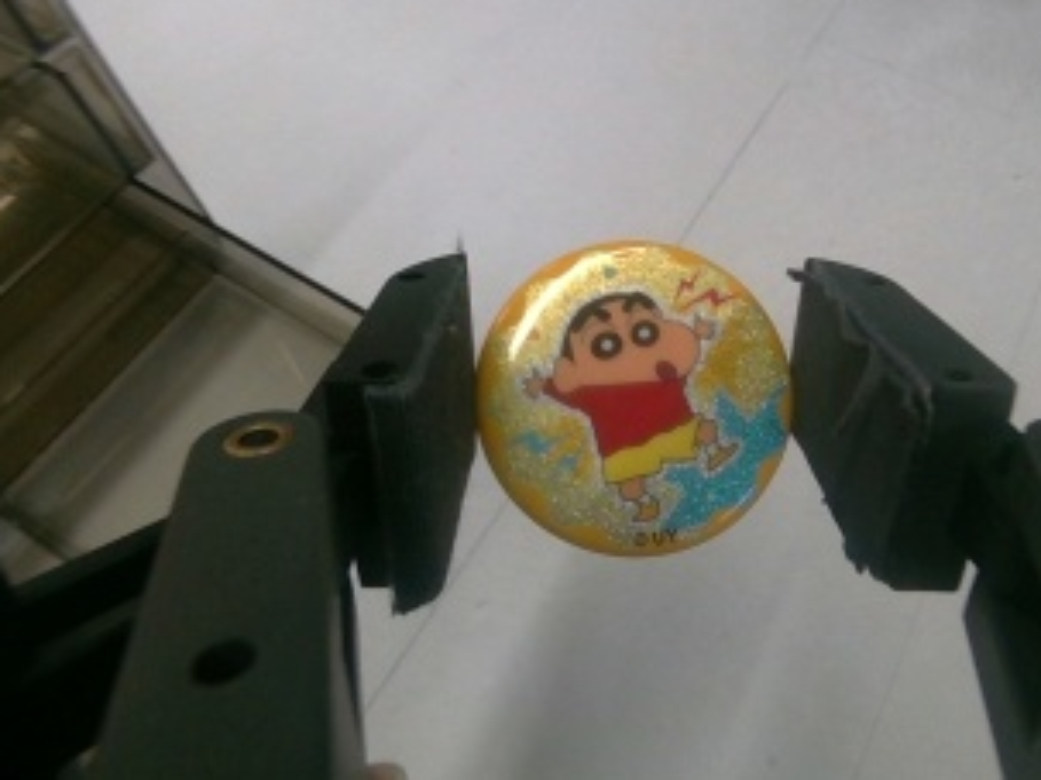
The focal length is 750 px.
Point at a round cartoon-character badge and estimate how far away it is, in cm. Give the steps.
Position in the image: (630, 362)
Opposite edges: (633, 242), (633, 554)
Size in the image = 554 - 242 = 312 px
True size ≈ 4.1 cm
Depth = focal length * true size / size in the image = 750 * 4.1 / 312 = 9.9 cm
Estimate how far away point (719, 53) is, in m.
0.245
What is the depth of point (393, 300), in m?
0.095
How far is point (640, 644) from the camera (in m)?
0.158
